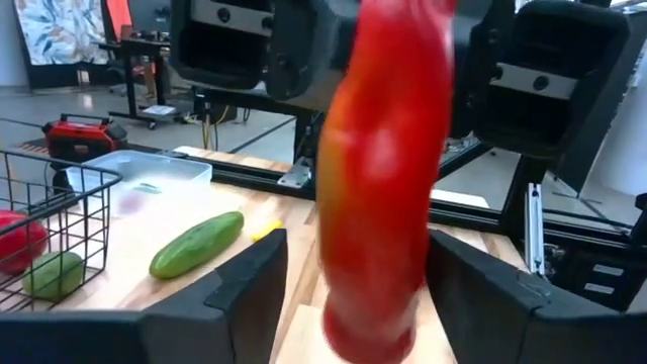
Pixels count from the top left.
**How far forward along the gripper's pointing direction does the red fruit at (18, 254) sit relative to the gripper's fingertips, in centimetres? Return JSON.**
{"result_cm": 20.8}

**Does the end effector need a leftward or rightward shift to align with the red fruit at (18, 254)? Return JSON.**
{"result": "left"}

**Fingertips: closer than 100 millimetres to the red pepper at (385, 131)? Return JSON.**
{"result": true}

